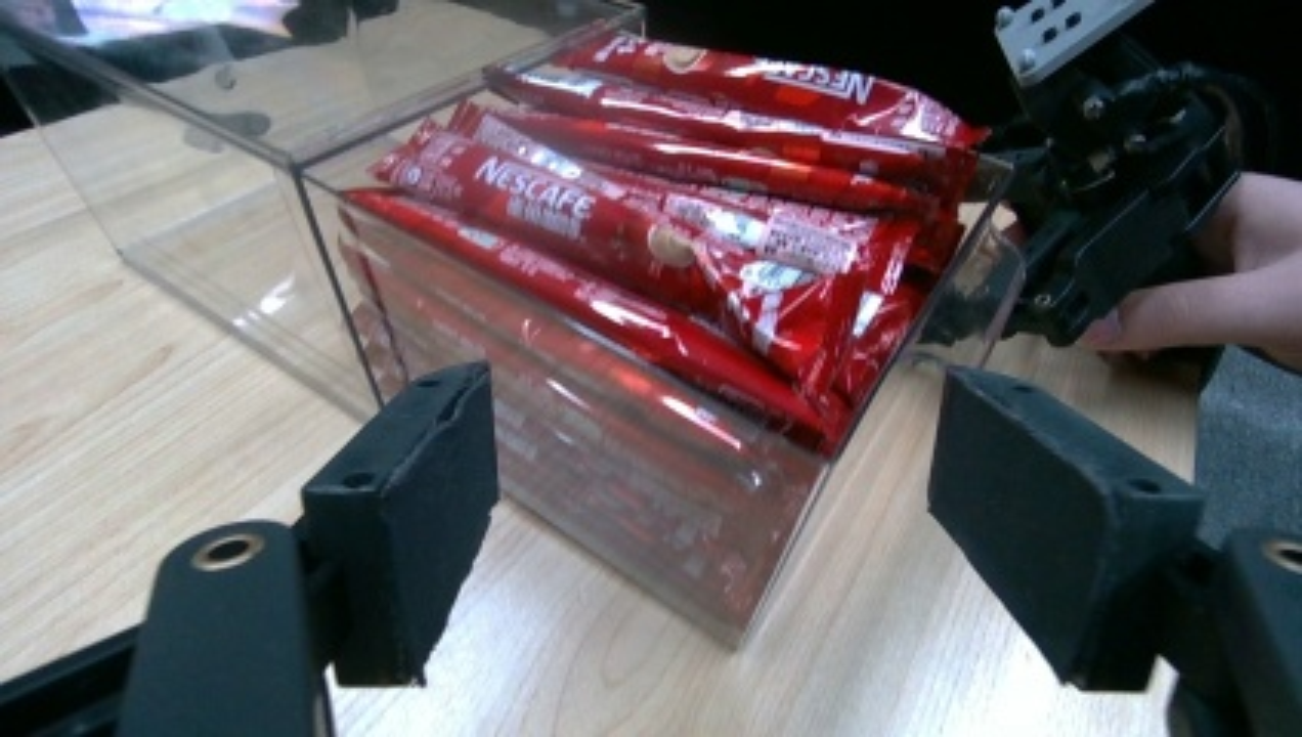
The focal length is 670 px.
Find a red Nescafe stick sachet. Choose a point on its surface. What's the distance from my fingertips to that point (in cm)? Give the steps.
Where the fingertips would meet: at (708, 413), depth ≈ 11.4 cm
Red Nescafe stick sachet: at (839, 99), depth ≈ 20.3 cm
Forward = object depth − fingertip depth = 20.3 − 11.4 = 8.9 cm
Right of the fingertips ≈ 4.8 cm
Down from the fingertips ≈ -9.0 cm
Distance = √(forward² + right² + down²) = √(8.9² + 4.8² + (-9.0)²) = 13.5 cm
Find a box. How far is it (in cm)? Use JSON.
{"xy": [231, 201], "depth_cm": 19.4}
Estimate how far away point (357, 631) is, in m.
0.07
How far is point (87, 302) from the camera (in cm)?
28.5
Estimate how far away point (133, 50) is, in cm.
25.2
